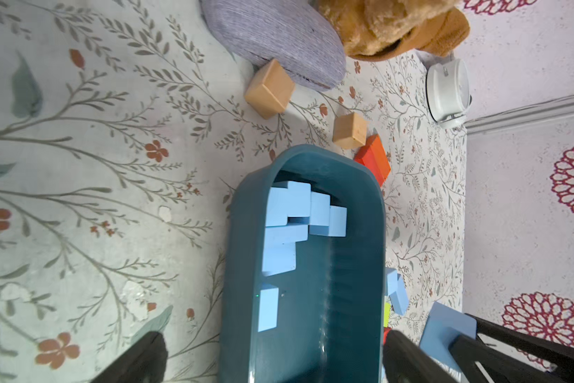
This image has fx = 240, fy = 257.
To tap the small blue block at pixel (334, 231) on the edge farthest from the gripper, which edge should the gripper aim for, right or left as seen by the camera?
=> right
When laying out callouts, which side of the small blue block at pixel (334, 231), left or right, is nearer the gripper?
=> left
